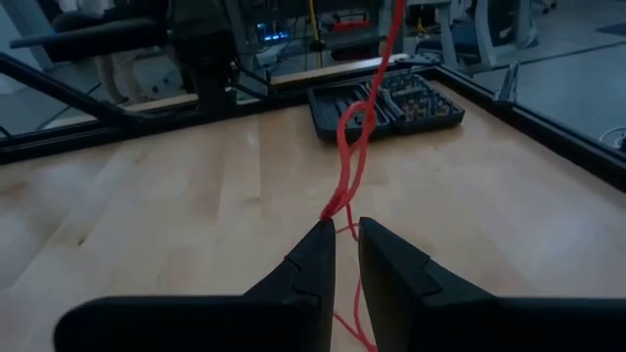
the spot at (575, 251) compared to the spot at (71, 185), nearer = The spot at (575, 251).
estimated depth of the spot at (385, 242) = 8.3 cm.
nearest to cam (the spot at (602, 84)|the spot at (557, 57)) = The spot at (602, 84).
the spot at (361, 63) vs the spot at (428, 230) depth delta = 37.2 cm.
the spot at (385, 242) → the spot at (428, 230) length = 19.0 cm.
